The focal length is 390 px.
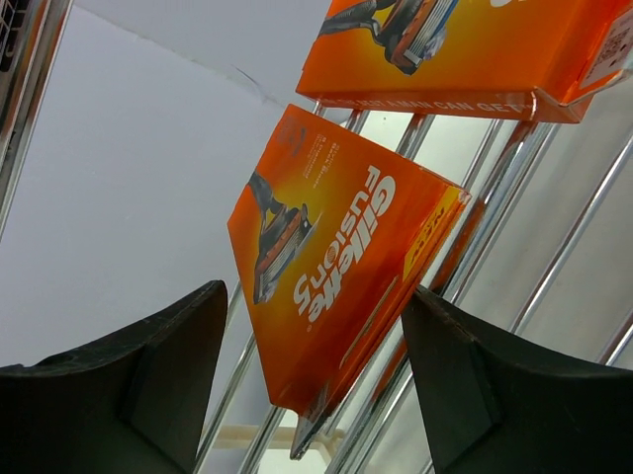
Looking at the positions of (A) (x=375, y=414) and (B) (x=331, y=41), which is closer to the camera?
(A) (x=375, y=414)

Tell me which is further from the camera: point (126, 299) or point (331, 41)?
point (126, 299)

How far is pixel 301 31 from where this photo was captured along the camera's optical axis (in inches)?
22.21

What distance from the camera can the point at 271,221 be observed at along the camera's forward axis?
21.5 centimetres

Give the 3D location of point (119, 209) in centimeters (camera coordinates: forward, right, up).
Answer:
(50.2, -25.3, 3.4)

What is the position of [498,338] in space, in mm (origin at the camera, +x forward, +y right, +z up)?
(87, 42, -23)

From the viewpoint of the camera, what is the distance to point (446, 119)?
43.7 centimetres

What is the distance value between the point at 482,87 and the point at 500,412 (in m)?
0.097

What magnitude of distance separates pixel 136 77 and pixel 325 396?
526mm

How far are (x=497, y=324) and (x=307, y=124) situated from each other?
228 millimetres

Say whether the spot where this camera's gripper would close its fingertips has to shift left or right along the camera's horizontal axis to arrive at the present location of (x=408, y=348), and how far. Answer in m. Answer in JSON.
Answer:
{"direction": "right", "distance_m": 0.036}

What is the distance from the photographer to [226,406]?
27.5 centimetres

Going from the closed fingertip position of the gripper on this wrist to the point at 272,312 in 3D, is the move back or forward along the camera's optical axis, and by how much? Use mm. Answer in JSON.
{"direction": "forward", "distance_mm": 25}

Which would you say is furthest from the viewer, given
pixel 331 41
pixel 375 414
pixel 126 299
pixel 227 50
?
pixel 227 50

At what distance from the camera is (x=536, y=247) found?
12.13 inches

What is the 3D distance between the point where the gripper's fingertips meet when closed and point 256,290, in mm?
55

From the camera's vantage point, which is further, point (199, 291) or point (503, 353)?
point (199, 291)

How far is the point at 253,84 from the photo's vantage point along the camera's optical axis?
1.934ft

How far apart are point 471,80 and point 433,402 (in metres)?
0.100

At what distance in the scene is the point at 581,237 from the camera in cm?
28.3

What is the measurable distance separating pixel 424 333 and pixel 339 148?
9.3cm

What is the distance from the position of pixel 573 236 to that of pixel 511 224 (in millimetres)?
53

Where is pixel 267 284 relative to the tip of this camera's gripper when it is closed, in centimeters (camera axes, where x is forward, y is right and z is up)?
(4.0, -2.0, -0.5)

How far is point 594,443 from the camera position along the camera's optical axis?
49mm

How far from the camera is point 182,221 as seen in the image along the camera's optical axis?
21.46 inches

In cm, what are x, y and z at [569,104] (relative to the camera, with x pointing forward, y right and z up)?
(10.7, 7.1, 3.7)

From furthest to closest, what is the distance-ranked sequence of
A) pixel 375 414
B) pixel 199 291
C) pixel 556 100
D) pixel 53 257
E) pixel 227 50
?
pixel 227 50 → pixel 53 257 → pixel 375 414 → pixel 199 291 → pixel 556 100
